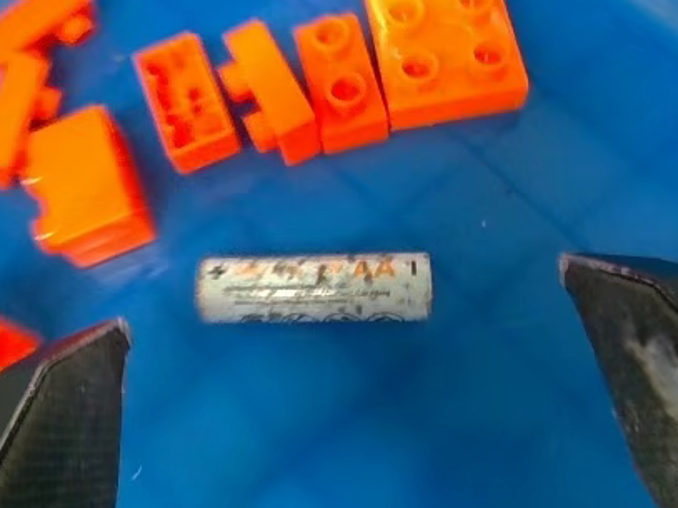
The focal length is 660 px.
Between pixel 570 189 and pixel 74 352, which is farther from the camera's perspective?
pixel 570 189

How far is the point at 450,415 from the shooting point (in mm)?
137

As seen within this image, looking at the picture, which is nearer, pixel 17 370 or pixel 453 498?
pixel 17 370

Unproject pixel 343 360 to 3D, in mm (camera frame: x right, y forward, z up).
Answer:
(1, 140, -23)

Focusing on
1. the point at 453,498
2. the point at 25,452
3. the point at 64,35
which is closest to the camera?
the point at 25,452

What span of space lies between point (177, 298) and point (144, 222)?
0.061 ft

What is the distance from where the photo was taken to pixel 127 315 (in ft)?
0.459

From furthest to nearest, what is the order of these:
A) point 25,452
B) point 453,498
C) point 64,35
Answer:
1. point 64,35
2. point 453,498
3. point 25,452

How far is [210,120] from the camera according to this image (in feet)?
0.487

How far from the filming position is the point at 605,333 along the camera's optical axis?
9.5 cm

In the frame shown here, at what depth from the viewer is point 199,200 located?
0.494ft

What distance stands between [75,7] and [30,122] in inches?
1.31

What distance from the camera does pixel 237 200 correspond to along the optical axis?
151 mm

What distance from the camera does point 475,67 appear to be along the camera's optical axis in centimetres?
15.0

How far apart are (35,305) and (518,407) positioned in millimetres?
108

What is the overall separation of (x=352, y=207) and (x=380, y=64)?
0.034 meters

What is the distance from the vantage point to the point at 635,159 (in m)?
0.158

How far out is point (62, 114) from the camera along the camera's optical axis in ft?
0.519

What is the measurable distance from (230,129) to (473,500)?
0.093m

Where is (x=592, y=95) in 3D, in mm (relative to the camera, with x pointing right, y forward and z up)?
(60, 163, 37)

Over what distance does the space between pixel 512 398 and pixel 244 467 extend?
0.186 ft

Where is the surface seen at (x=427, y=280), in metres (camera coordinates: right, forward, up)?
(0.018, 0.136, -0.006)

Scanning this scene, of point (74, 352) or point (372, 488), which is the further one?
point (372, 488)
